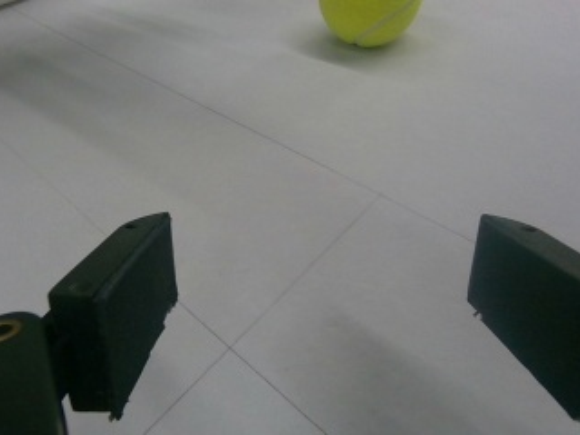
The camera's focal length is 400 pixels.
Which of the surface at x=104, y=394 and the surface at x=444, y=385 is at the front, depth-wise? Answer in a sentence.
The surface at x=104, y=394 is nearer.
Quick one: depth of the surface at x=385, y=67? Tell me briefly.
About 0.253 m.
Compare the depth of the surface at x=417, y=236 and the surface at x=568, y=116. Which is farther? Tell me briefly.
Looks like the surface at x=568, y=116.
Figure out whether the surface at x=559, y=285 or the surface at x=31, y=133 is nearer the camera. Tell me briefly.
The surface at x=559, y=285, I think.
